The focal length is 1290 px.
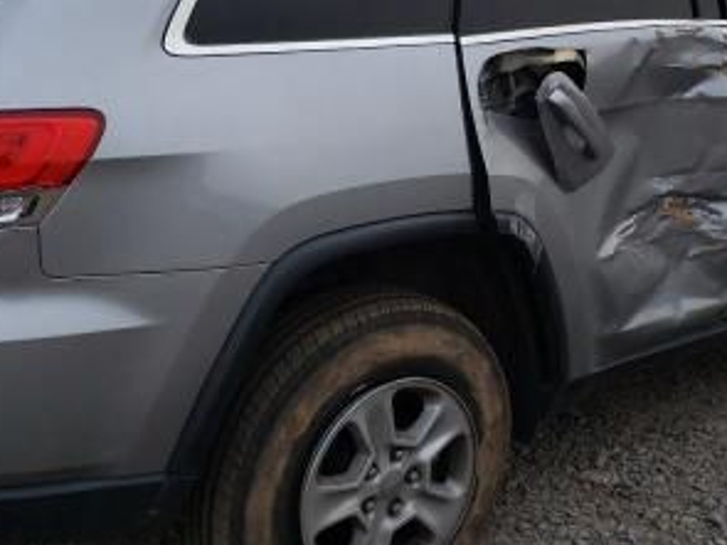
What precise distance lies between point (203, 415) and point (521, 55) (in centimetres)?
109

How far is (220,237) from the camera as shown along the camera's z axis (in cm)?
249

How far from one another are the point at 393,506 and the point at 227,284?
29.2 inches

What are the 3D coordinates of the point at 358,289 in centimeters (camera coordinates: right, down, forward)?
(-1, 4, 284)

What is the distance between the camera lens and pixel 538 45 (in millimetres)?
2974

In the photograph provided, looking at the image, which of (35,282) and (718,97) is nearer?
(35,282)

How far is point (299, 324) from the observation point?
2.73m

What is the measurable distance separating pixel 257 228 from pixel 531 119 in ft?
2.54

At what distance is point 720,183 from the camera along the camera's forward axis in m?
3.36

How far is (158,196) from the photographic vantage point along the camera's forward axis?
2.42m

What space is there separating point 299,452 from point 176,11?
940 mm

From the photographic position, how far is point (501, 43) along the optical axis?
2915 mm

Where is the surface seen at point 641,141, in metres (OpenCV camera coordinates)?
(0.69, -0.32, 3.14)

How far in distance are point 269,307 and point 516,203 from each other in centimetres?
65

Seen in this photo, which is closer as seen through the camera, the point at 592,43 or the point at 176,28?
the point at 176,28

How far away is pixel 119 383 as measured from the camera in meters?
2.48

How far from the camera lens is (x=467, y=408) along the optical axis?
3.00 m

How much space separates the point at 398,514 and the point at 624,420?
1.25m

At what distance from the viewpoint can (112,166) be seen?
7.80ft

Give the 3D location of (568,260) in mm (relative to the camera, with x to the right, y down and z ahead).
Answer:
(482, -29, 3032)

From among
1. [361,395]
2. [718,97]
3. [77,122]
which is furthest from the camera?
[718,97]

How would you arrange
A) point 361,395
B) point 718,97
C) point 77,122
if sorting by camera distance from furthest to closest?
point 718,97 > point 361,395 > point 77,122

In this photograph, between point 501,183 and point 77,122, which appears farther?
point 501,183
